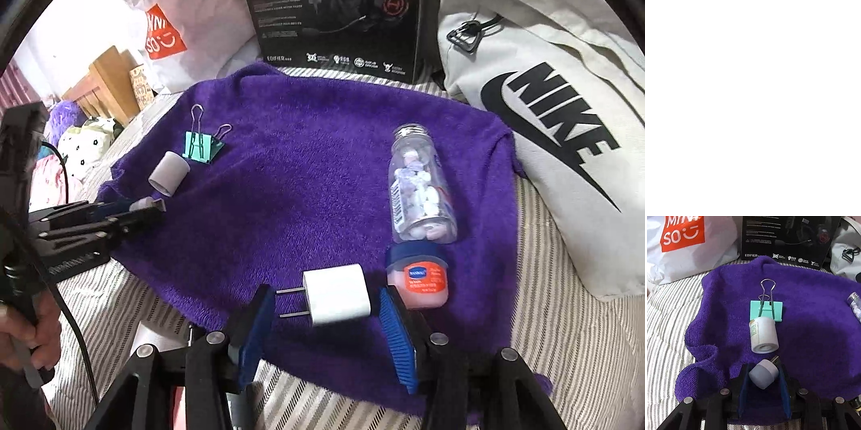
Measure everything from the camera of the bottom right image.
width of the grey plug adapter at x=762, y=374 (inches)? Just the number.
0.8
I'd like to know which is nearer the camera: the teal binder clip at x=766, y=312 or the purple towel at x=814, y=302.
teal binder clip
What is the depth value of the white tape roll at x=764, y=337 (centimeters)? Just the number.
11.8
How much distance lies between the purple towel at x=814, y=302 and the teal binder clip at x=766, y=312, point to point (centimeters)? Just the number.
9.7
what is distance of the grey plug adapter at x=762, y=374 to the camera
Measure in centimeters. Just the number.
10.5
